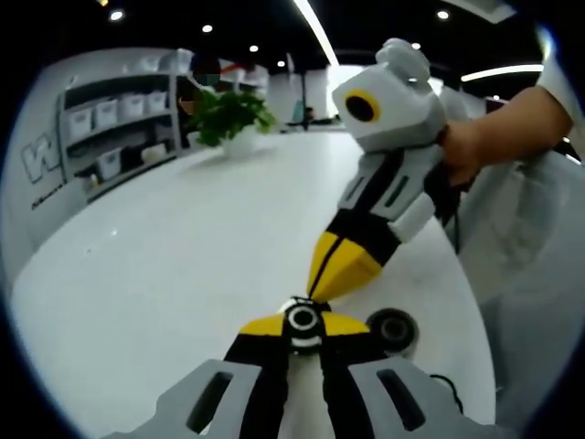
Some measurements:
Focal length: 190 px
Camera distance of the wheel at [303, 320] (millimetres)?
~118 millimetres
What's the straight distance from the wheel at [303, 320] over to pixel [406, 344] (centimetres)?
~7.2 centimetres
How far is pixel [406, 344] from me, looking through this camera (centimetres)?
~9.5 centimetres
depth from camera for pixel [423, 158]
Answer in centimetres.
~10.3 centimetres
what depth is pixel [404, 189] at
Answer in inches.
~4.1 inches
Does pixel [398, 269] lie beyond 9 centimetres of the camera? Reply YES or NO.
YES
